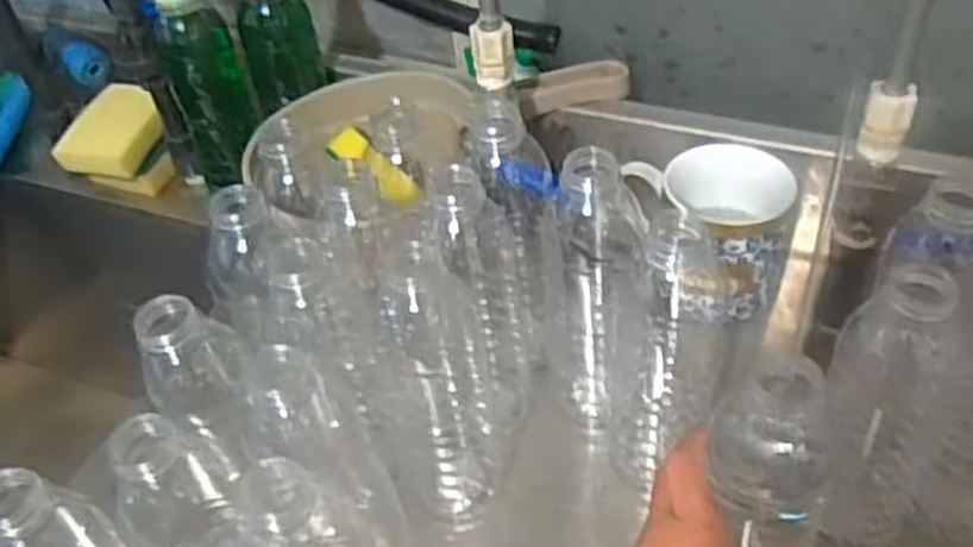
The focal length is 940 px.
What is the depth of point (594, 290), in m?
0.554
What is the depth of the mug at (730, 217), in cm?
66.8
